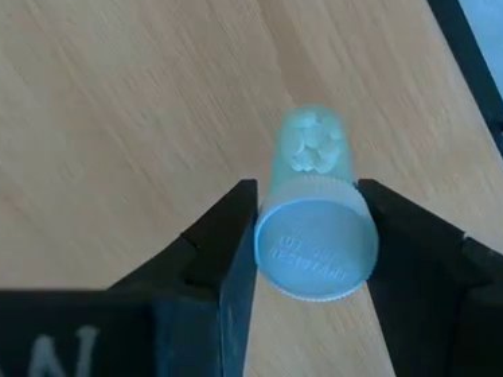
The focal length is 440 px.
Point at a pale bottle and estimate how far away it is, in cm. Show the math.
Location: (308, 216)
Edge pixels: (268, 193), (371, 216)
Size in the image = sqrt((371 - 268)**2 + (216 - 193)**2) = 106 px
Actual size ~ 2.1 cm
Depth = focal length * actual size / size in the image = 440 * 2.1 / 106 = 8.7 cm
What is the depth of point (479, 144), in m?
0.163
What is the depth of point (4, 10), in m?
0.136
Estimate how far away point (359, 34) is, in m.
0.152
